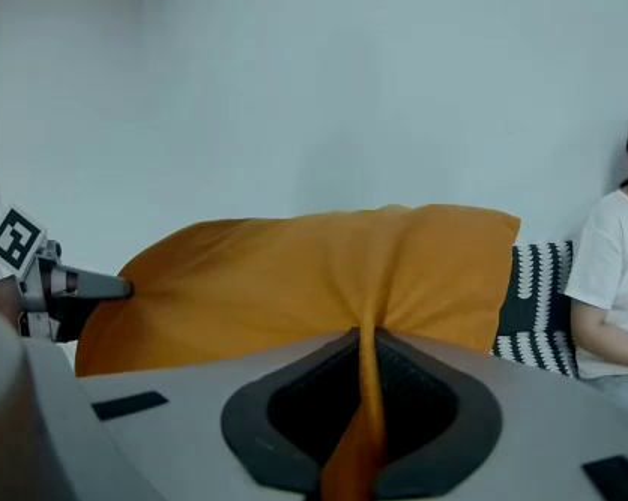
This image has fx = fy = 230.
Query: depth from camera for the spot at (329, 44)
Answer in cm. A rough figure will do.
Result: 58 centimeters
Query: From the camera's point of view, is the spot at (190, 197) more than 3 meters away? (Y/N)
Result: N
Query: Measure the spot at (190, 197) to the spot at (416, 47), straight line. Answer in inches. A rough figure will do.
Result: 54 inches
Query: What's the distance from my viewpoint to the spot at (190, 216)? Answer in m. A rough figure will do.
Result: 1.39 meters
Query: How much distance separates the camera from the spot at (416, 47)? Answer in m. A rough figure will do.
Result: 0.45 meters
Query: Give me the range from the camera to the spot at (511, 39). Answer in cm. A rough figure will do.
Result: 30 centimeters
